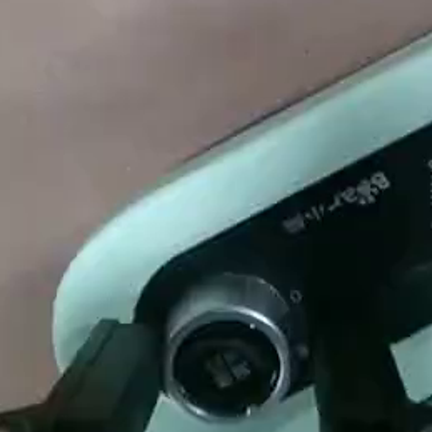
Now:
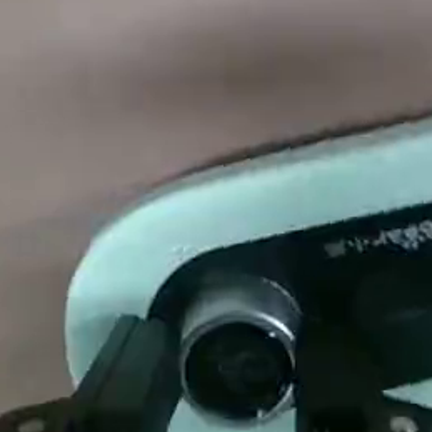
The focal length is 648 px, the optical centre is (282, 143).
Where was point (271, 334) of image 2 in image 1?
[251, 326]
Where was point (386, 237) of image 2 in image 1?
[340, 199]
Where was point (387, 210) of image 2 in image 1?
[336, 172]
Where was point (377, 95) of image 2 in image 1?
[315, 64]
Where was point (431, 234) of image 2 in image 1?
[383, 184]
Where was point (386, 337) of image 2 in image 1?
[371, 295]
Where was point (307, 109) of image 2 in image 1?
[251, 95]
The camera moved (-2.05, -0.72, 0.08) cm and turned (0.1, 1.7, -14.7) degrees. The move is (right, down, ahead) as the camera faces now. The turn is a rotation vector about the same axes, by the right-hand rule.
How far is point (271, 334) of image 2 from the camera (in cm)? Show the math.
In image 1: (251, 326)
Lens distortion: small
Without the rotation = (251, 326) rotated by (-0.1, -1.7, 14.7) degrees = (186, 311)
Shift in x = 186 - 271 = -85 px
Pixels from centre = 186 - 282 = -96 px
Depth = (focal length * move right - pixels from centre * move ahead) / shift = (648 * (-2.05) - (-96) * 0.08) / (-85) = (-1328.4 - (-7.68)) / (-85) = -1320.72 / (-85) = 15.5 cm
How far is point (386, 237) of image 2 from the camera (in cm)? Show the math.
In image 1: (340, 199)
Lens distortion: small
Without the rotation = (340, 199) rotated by (-0.1, -1.7, 14.7) degrees = (305, 210)
Shift in x = 305 - 386 = -81 px
Pixels from centre = 305 - 282 = 23 px
Depth = (focal length * move right - pixels from centre * move ahead) / shift = (648 * (-2.05) - 23 * 0.08) / (-81) = (-1328.4 - 1.84) / (-81) = -1330.24 / (-81) = 16.4 cm
